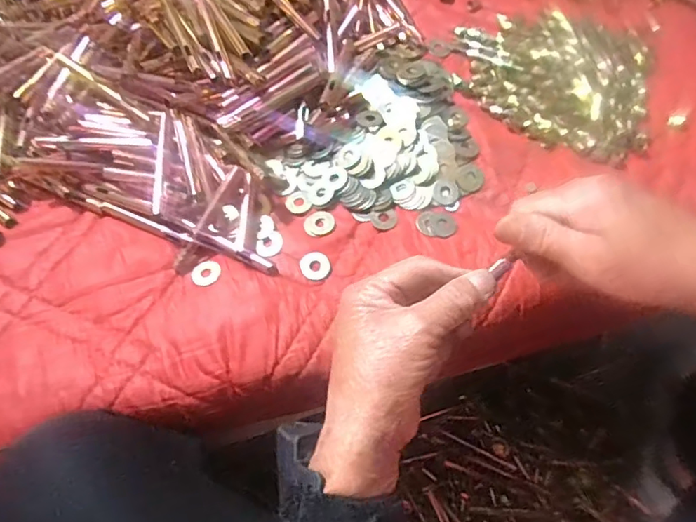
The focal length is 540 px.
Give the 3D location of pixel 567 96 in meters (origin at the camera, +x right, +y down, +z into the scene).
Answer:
(0.182, -0.136, 0.450)

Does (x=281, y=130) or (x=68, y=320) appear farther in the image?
(x=281, y=130)

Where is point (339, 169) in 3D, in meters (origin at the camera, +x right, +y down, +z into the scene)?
(-0.007, -0.074, 0.439)

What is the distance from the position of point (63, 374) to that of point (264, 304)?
0.143 m

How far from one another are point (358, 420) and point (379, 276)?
0.082 meters

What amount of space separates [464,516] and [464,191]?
0.372 m

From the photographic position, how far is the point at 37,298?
1.328 ft

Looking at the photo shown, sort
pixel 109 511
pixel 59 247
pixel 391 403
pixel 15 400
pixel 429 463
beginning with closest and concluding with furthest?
pixel 391 403 < pixel 109 511 < pixel 15 400 < pixel 59 247 < pixel 429 463

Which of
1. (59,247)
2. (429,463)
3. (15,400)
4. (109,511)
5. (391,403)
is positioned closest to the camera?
(391,403)

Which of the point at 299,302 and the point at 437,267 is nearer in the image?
the point at 437,267

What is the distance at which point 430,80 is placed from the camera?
1.518 feet

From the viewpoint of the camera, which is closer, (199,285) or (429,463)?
(199,285)

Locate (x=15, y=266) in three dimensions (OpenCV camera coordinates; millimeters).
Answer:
(-254, 4, 416)

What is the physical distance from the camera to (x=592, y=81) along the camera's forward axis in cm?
45.2

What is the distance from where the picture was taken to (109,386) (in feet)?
1.206

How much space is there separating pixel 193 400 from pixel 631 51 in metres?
0.465

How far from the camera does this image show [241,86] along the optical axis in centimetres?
43.9

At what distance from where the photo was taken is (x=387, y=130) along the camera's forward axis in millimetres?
445

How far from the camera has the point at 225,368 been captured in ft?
1.234

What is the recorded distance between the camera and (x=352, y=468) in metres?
0.266

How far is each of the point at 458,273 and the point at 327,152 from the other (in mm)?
180

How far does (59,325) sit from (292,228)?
182mm

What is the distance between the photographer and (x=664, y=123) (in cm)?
45.9
